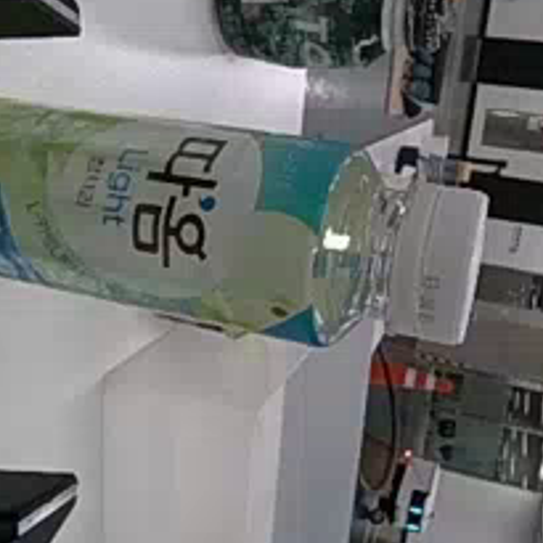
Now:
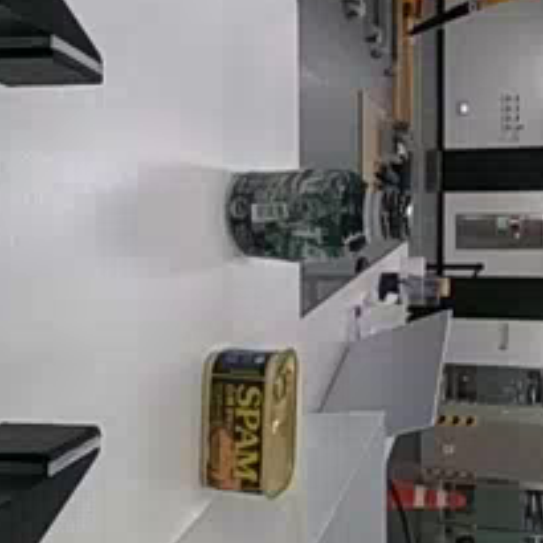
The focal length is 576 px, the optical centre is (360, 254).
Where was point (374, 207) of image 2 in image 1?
[398, 2]
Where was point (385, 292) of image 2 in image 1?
[402, 165]
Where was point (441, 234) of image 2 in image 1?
[468, 126]
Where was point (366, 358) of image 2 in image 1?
hidden
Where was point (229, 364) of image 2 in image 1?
hidden
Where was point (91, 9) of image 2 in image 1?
out of view
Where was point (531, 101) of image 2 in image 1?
out of view
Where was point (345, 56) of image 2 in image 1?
out of view
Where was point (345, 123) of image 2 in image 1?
out of view
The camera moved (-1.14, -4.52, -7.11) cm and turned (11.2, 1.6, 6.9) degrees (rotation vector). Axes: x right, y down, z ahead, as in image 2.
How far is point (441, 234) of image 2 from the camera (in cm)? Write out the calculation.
Same point in image 1: (468, 126)
Lens distortion: small
With the camera's turn undone = (468, 126) rotated by (-11.2, -1.6, -6.9) degrees = (440, 230)
Disparity in y = 230 − 234 = -4 px, too small to triangulate
Depth by eye ≈ 835.5 cm
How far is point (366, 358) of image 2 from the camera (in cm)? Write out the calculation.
Same point in image 1: hidden, so can't triangulate
Depth by eye ≈ 114.8 cm
